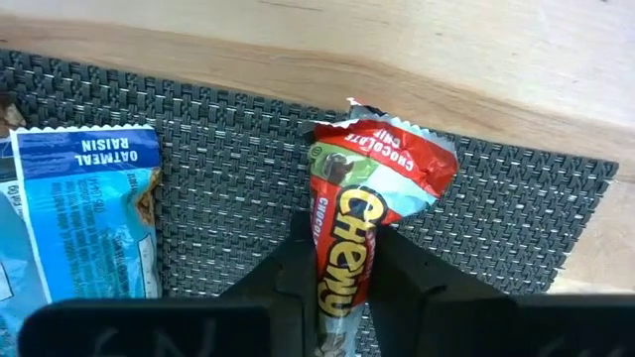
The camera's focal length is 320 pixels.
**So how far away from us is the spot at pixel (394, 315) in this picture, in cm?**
about 7.5 centimetres

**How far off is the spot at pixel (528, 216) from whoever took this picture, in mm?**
about 111 millimetres

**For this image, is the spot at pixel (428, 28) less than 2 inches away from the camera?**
no

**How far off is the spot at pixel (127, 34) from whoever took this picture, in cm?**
about 9.0 centimetres

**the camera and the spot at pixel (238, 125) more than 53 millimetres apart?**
yes

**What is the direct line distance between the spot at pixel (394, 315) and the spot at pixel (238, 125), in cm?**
about 6.9 centimetres

